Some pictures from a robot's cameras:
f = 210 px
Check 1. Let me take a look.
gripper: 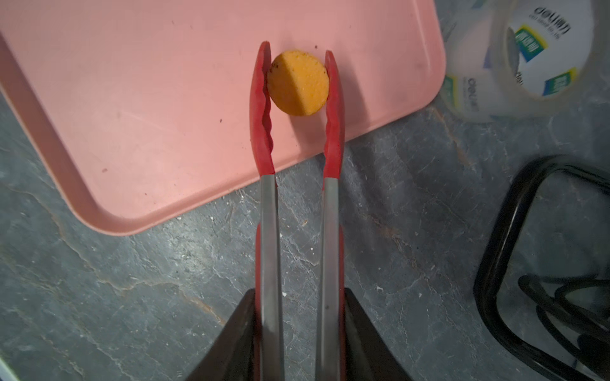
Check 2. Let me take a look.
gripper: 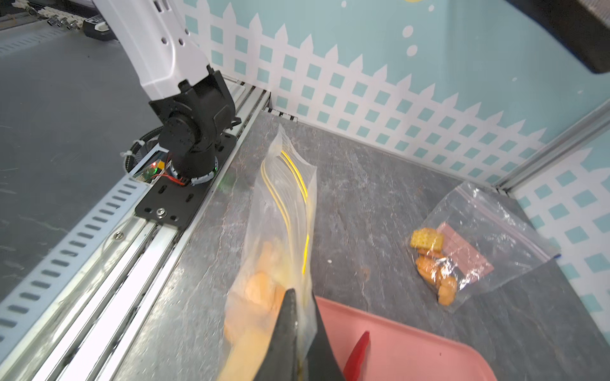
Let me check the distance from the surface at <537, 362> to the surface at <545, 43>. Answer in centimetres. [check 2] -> 52.3
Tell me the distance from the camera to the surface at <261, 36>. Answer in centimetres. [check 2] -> 48.5
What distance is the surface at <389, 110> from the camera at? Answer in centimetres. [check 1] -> 18.6
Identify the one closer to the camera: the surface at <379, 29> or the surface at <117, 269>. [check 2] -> surface at <117, 269>
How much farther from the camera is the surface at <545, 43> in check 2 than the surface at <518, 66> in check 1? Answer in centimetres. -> 21.0
